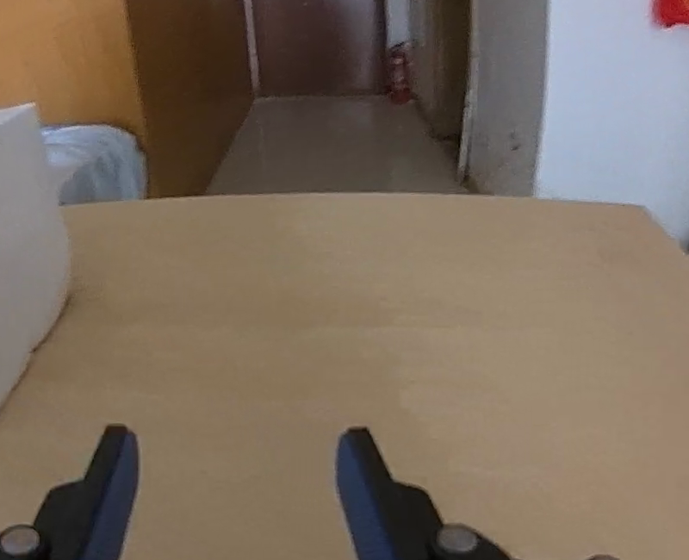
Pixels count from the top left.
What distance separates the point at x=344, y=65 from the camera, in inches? Approximately 152.8 in.
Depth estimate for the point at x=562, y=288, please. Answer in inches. 16.2 in, roughly.
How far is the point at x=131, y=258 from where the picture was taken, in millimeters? Around 441 mm.
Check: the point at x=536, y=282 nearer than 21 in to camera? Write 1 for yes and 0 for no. 1
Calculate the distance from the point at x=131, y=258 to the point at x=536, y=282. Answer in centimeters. Somewhere around 34.9 cm.
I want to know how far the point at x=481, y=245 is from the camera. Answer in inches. Roughly 18.3 in.
